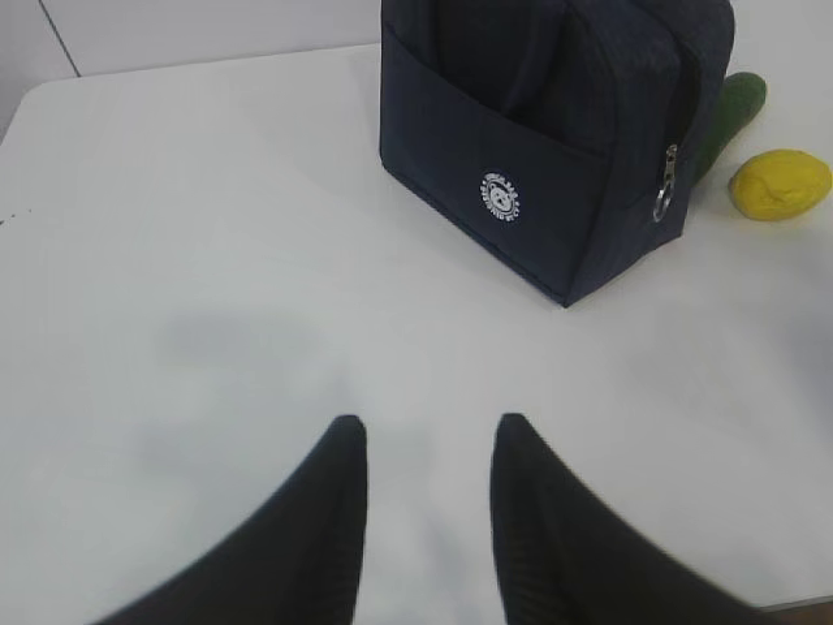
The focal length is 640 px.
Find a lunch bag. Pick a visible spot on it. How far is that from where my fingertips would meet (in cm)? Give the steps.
Where the fingertips would meet: at (428, 460), depth: about 12.0 cm
Lunch bag: at (547, 145), depth: about 36.5 cm
Ahead = object depth - fingertip depth = 36.5 - 12.0 = 24.5 cm
Right of the fingertips: about 7.2 cm
Down from the fingertips: about -11.5 cm
Distance = sqrt(ahead^2 + right^2 + down^2) = sqrt(24.5^2 + 7.2^2 + (-11.5)^2) = 28.0 cm
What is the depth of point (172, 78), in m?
0.65
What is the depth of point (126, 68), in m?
0.66
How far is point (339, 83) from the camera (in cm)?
62.8
